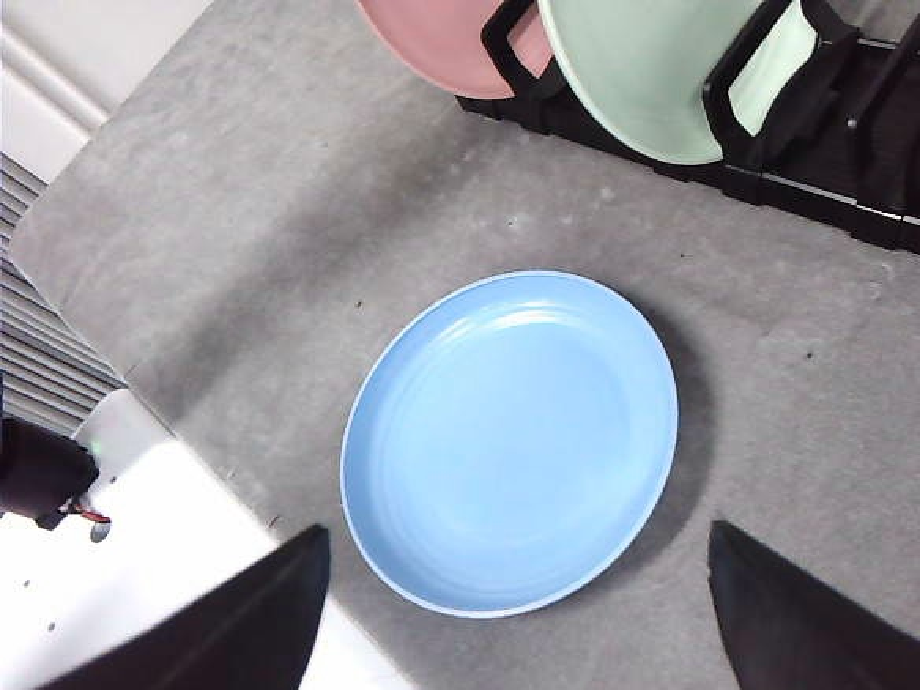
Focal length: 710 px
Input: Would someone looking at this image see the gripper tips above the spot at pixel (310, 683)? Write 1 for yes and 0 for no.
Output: 1
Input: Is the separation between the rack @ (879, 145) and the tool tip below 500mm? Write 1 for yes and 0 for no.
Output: 1
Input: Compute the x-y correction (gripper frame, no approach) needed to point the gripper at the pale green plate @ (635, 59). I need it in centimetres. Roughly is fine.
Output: right: 6cm and up: 9cm
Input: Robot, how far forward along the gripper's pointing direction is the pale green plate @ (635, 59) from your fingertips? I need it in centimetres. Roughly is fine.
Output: 31cm
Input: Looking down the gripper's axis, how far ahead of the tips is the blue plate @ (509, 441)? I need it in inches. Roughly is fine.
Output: 10in
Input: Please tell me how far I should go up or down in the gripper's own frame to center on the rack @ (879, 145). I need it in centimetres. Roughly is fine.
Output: up: 5cm
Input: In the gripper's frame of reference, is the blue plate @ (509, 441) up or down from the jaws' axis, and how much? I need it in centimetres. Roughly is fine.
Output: down: 11cm
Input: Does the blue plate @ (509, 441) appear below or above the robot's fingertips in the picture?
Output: above
